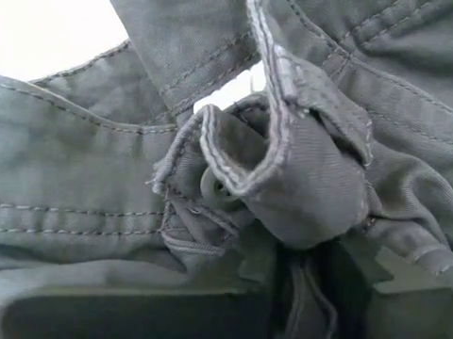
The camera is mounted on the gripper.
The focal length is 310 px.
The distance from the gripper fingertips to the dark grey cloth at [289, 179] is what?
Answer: 4.3cm.
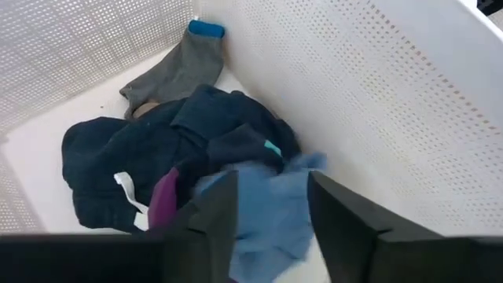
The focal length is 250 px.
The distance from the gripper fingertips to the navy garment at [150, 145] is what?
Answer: 15.7cm.
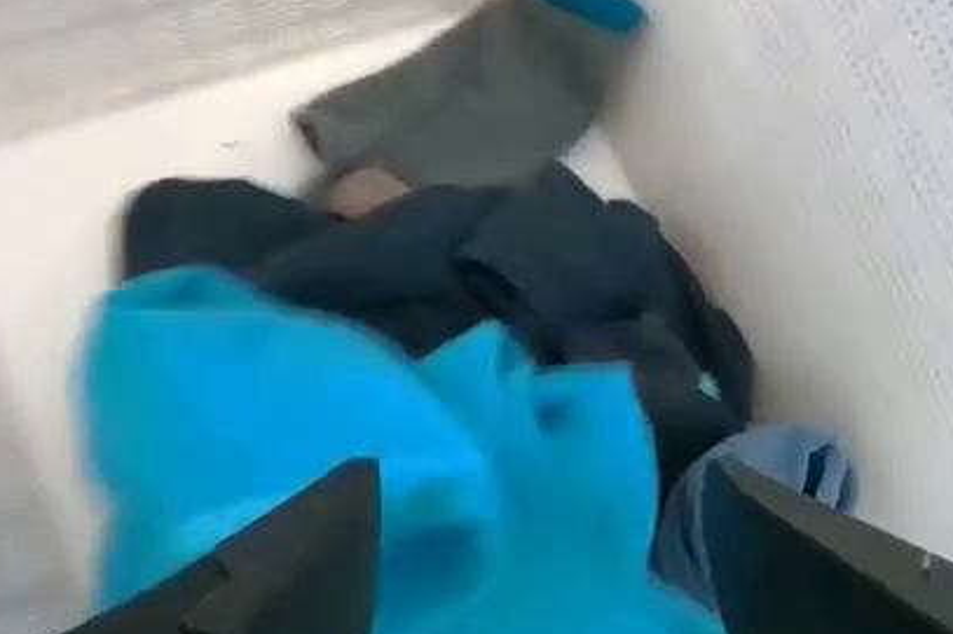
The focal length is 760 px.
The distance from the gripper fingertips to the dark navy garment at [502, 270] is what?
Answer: 13.5cm.
